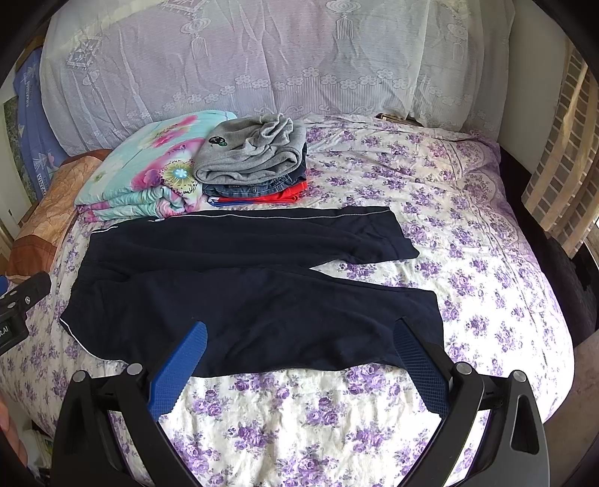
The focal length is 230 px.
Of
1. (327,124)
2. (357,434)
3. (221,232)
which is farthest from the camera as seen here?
(327,124)

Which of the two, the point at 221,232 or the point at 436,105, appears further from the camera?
the point at 436,105

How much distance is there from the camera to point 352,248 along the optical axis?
0.43 metres

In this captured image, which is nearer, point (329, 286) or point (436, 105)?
point (329, 286)

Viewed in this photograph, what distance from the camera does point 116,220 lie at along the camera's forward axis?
46.6 cm

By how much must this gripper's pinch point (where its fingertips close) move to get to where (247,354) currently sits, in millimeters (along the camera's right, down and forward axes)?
(-78, 109, 176)

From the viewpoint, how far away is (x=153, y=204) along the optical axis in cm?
44.7

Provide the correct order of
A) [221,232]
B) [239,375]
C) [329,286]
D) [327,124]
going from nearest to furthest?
[239,375] < [329,286] < [221,232] < [327,124]

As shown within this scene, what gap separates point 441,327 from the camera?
0.32 m

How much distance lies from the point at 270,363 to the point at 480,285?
45.7 centimetres

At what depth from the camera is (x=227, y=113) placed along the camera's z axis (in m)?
0.63

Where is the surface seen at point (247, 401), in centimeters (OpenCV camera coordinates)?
(-7.5, 20.4, 26.8)

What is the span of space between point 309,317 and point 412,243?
0.29m

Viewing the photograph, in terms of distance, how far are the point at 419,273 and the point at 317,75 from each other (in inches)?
25.02

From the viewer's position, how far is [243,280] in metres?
0.36

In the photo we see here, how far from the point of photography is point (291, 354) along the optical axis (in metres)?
0.31

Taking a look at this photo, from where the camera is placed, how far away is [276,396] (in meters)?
0.27

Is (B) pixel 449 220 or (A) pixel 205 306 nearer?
(A) pixel 205 306

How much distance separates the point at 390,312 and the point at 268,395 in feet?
0.74

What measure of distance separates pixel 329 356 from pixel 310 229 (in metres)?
0.25

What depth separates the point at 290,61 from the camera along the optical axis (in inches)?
20.73

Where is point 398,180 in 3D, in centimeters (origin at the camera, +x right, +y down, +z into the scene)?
(27.5, -21.1, 58.9)

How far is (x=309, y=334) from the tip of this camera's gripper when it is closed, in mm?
214

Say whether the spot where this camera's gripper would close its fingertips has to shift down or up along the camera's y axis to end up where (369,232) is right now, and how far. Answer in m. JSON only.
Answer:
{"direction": "up", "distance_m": 0.084}

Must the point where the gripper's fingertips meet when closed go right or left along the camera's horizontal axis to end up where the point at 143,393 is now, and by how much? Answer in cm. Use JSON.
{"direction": "left", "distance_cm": 5.6}

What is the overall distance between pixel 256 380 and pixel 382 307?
22.3 cm

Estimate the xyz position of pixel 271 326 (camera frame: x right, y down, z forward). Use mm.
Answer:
(-43, 107, 332)
